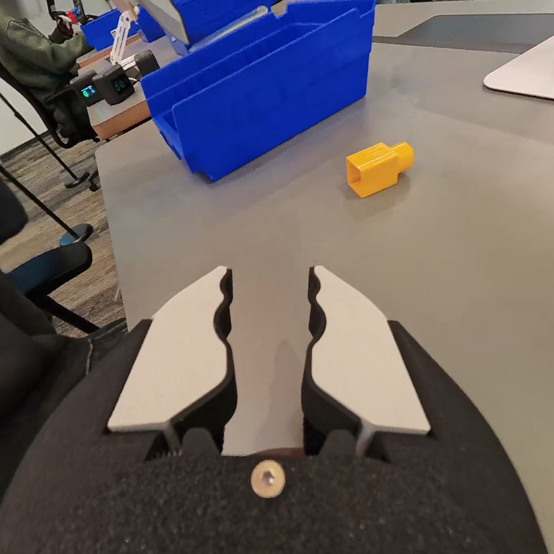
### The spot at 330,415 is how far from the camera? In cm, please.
Roughly 7 cm.

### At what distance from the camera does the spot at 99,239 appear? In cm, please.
Roughly 184 cm.

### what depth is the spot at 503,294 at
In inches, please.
Roughly 7 in.

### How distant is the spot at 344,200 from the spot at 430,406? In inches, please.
Roughly 10 in.

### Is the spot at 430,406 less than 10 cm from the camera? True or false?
True.

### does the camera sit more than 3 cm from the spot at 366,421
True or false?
True.

